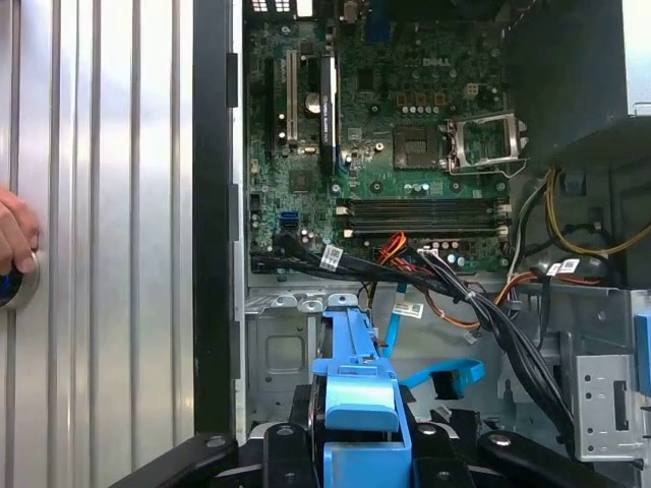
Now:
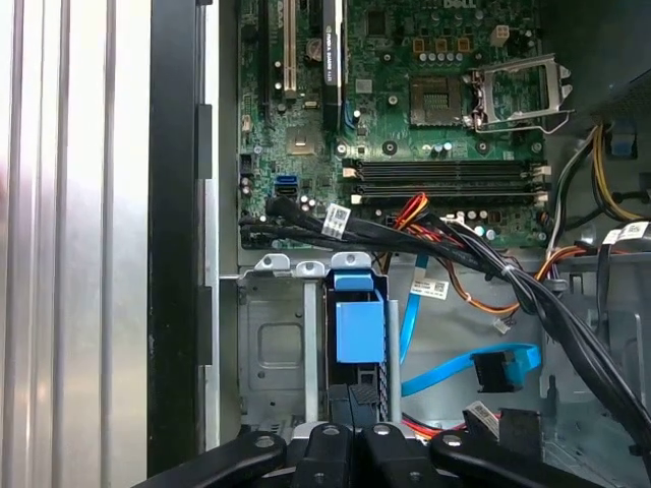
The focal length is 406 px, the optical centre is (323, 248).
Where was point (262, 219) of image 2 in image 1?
[269, 249]
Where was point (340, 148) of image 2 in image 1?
[334, 188]
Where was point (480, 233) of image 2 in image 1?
[452, 260]
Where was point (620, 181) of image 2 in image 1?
[573, 214]
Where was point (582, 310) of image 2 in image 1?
[533, 326]
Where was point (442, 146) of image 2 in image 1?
[421, 186]
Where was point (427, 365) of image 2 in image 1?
[408, 370]
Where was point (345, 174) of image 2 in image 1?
[338, 211]
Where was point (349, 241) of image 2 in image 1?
[342, 273]
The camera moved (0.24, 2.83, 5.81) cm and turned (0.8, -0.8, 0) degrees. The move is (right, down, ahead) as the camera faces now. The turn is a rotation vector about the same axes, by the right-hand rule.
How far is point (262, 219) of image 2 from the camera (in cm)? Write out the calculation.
In image 1: (269, 249)
Lens distortion: small
Corrected for the turn = (269, 249) rotated by (-0.8, 0.8, 0) degrees = (275, 255)
Disparity in y = 255 − 219 = 36 px
Pixels from centre = 255 − 248 = 7 px
Depth = (focal length × move down − pixels from centre × move ahead) / disparity = (406 × 2.83 − 7 × 5.81) / 36 = (1148.98 − 40.67) / 36 = 1108.31 / 36 = 30.8 cm
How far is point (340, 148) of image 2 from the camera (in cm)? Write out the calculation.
In image 1: (334, 188)
Lens distortion: small
Corrected for the turn = (334, 188) rotated by (-0.8, 0.8, 0) degrees = (340, 194)
Disparity in y = 194 − 148 = 46 px
Pixels from centre = 194 − 248 = -54 px
Depth = (focal length × move down − pixels from centre × move ahead) / disparity = (406 × 2.83 − (-54) × 5.81) / 46 = (1148.98 − (-313.74)) / 46 = 1462.72 / 46 = 31.8 cm
